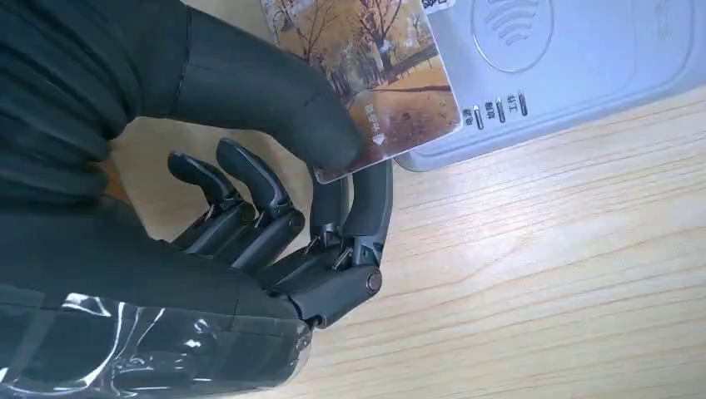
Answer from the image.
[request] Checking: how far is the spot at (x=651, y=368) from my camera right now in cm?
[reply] roughly 19.2 centimeters
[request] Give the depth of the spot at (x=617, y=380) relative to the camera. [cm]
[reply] roughly 19.5 centimeters
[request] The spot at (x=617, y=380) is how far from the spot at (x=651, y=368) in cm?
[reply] roughly 1.8 centimeters
